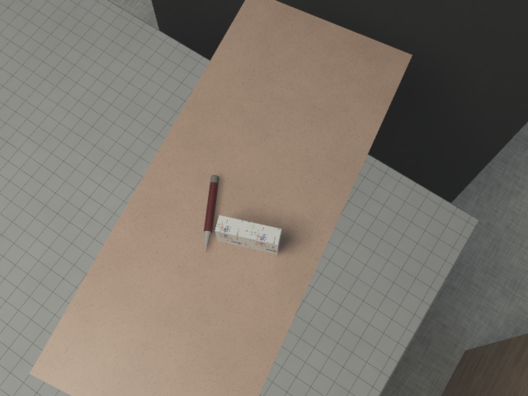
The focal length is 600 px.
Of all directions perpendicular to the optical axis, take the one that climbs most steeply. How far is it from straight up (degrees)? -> 71
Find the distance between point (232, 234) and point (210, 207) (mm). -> 77
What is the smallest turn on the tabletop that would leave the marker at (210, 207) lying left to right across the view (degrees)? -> 85
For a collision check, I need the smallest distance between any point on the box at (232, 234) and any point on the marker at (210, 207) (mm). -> 10
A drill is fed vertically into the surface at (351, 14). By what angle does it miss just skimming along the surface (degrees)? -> 0
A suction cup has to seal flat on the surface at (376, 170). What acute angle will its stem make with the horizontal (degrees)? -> 90
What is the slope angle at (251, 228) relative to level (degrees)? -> 0
